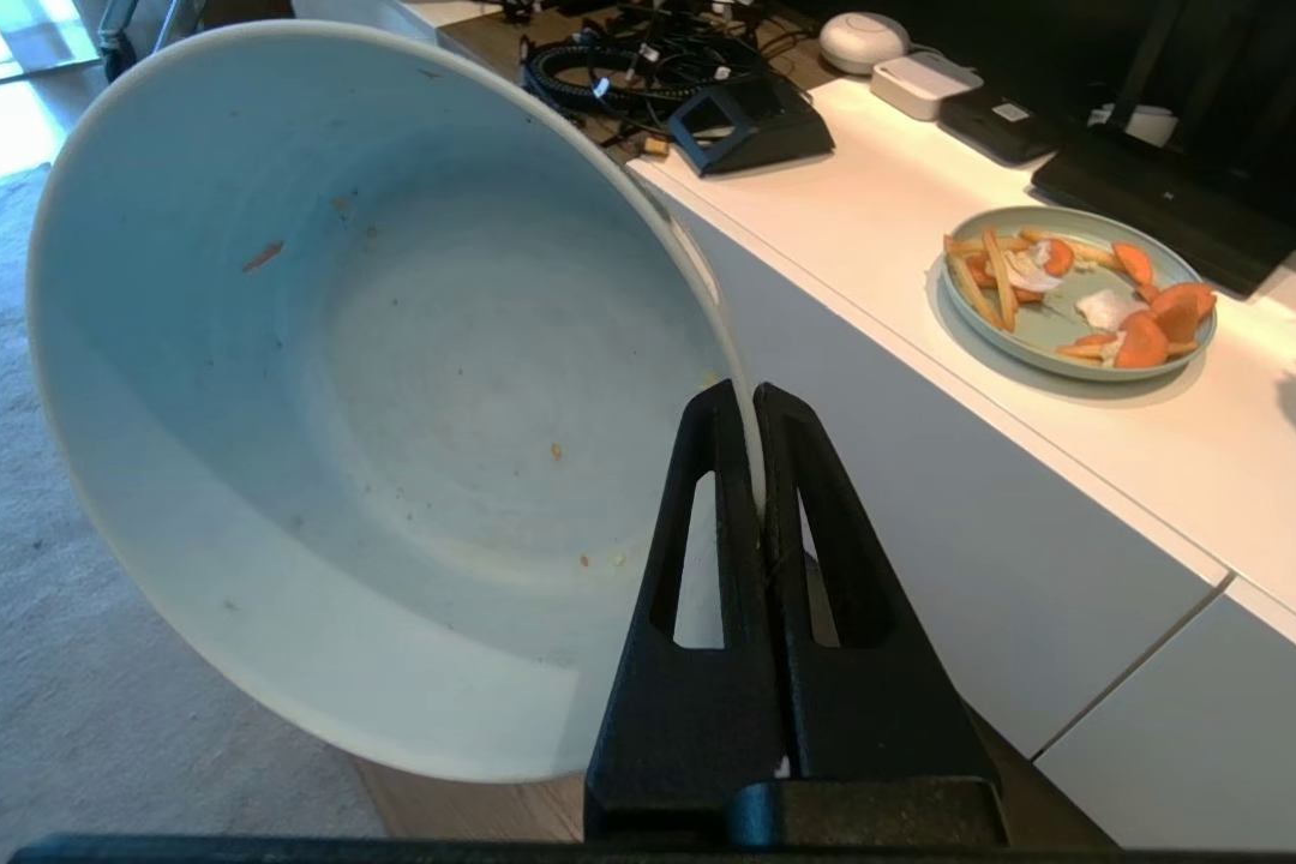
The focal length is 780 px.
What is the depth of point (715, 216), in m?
0.668
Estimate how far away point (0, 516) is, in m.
0.936
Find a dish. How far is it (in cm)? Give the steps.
Position in the image: (1108, 310)
Edges: (944, 252), (1212, 337)
Span in pixels = √((1212 − 944)² + (337 − 252)²) = 281 px
Real span ≈ 19.9 cm
Depth = focal length × real span / span in pixels = 780 × 19.9 / 281 = 55.2 cm
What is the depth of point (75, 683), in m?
0.803
